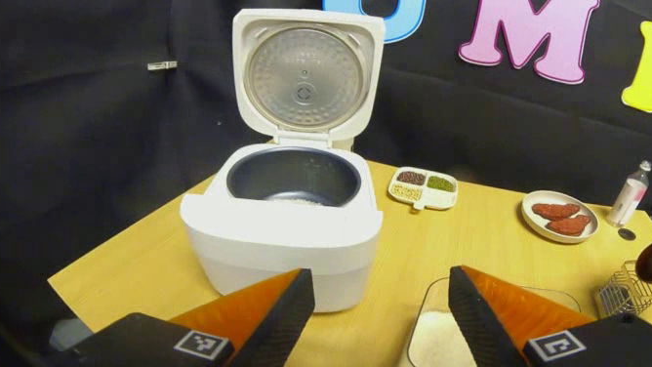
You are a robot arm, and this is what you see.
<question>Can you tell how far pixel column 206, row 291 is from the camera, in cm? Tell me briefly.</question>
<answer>43.5 cm from the camera.</answer>
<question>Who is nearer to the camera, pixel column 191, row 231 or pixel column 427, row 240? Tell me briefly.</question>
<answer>Pixel column 191, row 231 is in front.</answer>
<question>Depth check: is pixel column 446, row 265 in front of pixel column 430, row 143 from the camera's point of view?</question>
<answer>Yes.</answer>
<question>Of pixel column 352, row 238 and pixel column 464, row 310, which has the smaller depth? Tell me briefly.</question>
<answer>That would be pixel column 464, row 310.</answer>
